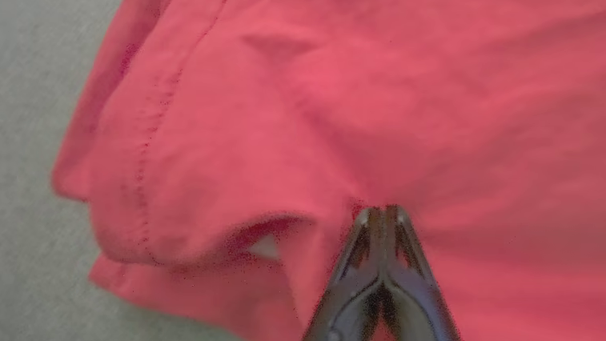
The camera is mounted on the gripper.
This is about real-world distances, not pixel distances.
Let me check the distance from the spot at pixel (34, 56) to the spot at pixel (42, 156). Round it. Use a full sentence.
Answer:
The direct distance between the spot at pixel (34, 56) and the spot at pixel (42, 156) works out to 0.08 m.
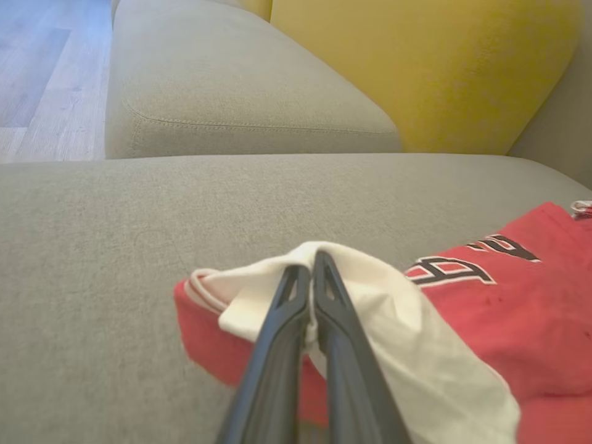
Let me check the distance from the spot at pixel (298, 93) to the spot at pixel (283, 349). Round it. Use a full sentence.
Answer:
The direct distance between the spot at pixel (298, 93) and the spot at pixel (283, 349) works out to 0.58 m.
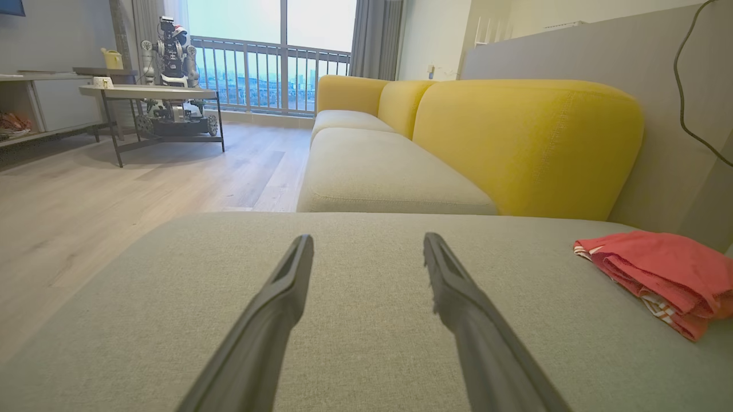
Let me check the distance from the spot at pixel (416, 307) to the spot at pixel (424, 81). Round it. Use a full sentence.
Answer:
The direct distance between the spot at pixel (416, 307) and the spot at pixel (424, 81) works out to 1.84 m.
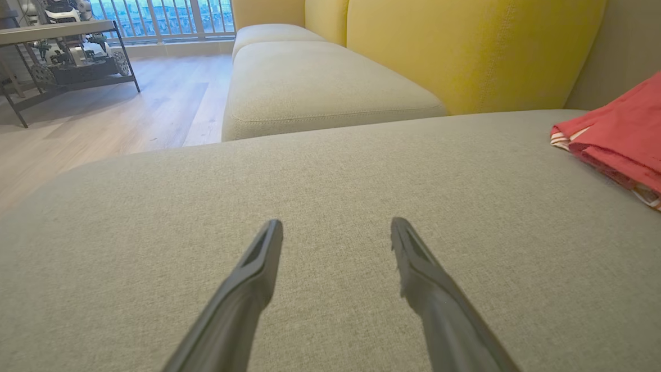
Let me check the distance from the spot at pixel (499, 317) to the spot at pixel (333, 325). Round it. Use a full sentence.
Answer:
The direct distance between the spot at pixel (499, 317) and the spot at pixel (333, 325) works out to 0.11 m.
